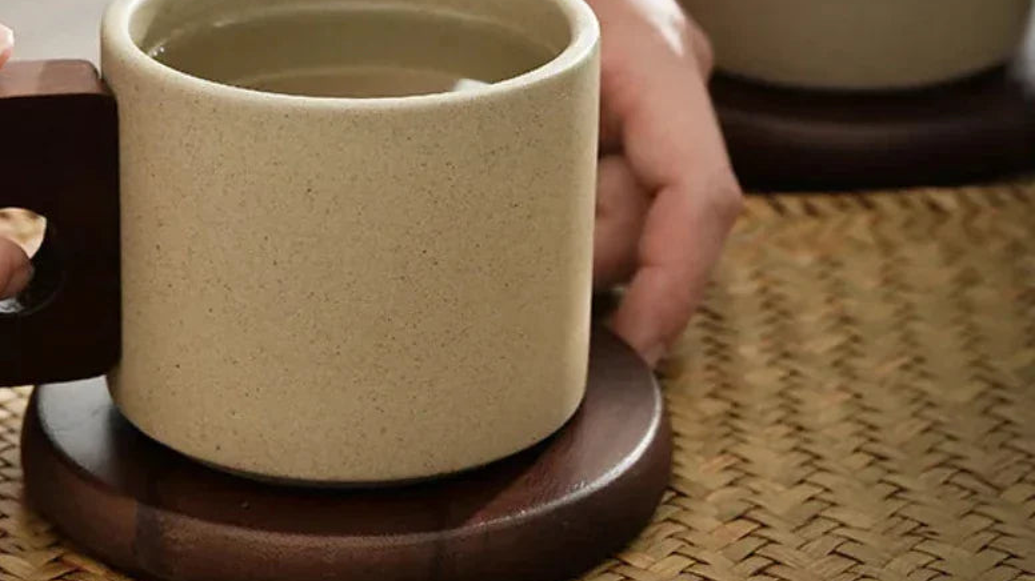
Q: Please tell me the depth of the dark wooden square handle as seen from the camera. In millimeters, please.
A: 553
Q: How far apart, point to point, are the dark wooden square handle at (23, 169) and the round wooden coaster at (352, 527)? In millimeters, please.
A: 83
Q: Say which is more distant from the camera: the point at (880, 233) or the point at (736, 540).
A: point at (880, 233)
Q: Let me know the depth of the round wooden coaster at (352, 527). In millimeters, please.
A: 561
Q: What distance separates the point at (27, 369) from the camera? In millimeters, please.
A: 572
Q: How far do you reckon the point at (880, 233) is from the point at (736, 540)? In millimeters, please.
A: 136
Q: Quick sanity check: the point at (330, 225) more than 200 mm out from the camera? Answer yes or no.
A: yes
